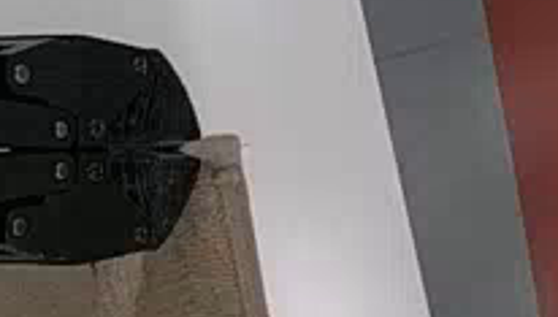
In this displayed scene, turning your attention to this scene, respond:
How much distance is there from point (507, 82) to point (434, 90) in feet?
1.62

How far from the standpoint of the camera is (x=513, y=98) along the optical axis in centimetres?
220.0

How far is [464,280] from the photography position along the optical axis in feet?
6.46

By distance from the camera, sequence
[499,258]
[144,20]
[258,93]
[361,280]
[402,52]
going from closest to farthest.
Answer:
[144,20] → [258,93] → [361,280] → [402,52] → [499,258]

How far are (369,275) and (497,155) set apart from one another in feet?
5.78

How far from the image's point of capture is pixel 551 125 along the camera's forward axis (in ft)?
7.91

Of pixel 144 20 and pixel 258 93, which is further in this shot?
pixel 258 93

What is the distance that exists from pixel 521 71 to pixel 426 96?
0.66 m

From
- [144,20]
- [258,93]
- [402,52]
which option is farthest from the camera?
[402,52]

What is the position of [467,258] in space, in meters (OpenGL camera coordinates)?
(0.659, -0.353, -1.980)

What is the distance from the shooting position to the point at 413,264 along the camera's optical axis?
1.829ft

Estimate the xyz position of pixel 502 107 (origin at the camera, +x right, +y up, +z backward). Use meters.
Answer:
(0.860, 0.199, -2.149)

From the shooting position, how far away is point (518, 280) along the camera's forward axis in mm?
2202

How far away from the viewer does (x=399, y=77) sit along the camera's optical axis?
5.795ft

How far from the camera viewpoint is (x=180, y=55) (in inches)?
16.19

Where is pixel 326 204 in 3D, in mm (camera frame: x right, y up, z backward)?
(41, -38, -490)

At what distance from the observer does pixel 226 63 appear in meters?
0.43

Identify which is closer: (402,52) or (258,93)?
(258,93)

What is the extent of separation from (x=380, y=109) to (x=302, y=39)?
0.345 ft

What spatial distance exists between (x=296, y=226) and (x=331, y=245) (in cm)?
4.2

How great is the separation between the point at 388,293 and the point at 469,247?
157.3 cm

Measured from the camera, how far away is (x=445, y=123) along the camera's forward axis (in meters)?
1.92

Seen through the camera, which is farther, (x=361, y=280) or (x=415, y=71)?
(x=415, y=71)
